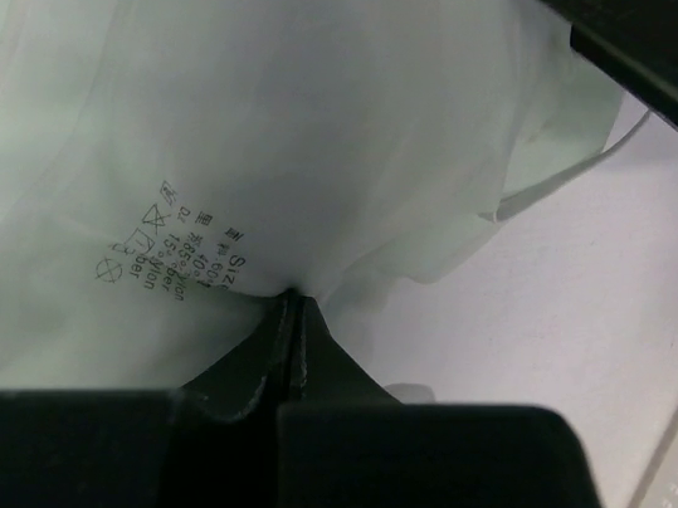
I need to know: is the surface at (494, 84) over 22 cm from the camera?

No.

How far is the surface at (391, 172) beyond the surface at (84, 187) as seen from the camera? Give it in cm.

3.3 cm.

From the camera, how far is the surface at (537, 384)? Give it in cm.

22.9 cm.

